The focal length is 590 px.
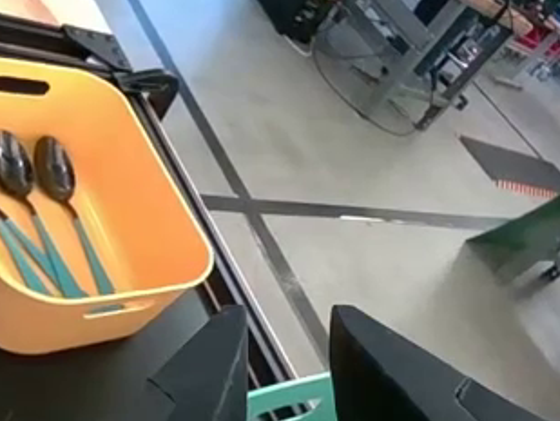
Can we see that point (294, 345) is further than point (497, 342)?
No

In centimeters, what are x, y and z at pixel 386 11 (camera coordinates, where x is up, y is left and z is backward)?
(107.7, -57.6, -329.1)

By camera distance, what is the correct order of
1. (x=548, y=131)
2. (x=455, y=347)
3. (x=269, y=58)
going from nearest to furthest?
(x=455, y=347) < (x=269, y=58) < (x=548, y=131)

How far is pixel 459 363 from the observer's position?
2.188m

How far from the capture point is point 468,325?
2406 millimetres

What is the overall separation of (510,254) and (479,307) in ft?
1.497

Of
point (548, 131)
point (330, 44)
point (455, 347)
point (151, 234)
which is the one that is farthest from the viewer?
point (548, 131)

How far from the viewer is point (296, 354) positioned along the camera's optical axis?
1720 mm

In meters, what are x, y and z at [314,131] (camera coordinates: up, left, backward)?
(0.375, -0.160, -2.860)

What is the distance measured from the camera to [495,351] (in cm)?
238.8

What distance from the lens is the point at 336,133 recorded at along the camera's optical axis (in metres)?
2.976

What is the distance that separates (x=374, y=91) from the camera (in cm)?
345.0

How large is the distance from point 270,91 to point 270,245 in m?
1.115

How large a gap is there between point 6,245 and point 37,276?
0.032 metres

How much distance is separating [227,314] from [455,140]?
395.9 cm

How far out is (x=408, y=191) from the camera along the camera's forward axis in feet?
9.723

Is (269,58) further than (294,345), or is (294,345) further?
(269,58)

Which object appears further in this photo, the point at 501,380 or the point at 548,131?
the point at 548,131

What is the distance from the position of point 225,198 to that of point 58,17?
1444 mm

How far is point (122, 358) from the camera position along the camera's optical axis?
389mm

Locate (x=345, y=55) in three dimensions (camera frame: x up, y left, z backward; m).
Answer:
(0.937, -0.389, -3.649)

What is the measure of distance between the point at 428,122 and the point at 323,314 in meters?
2.109

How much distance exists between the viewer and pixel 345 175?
8.902ft
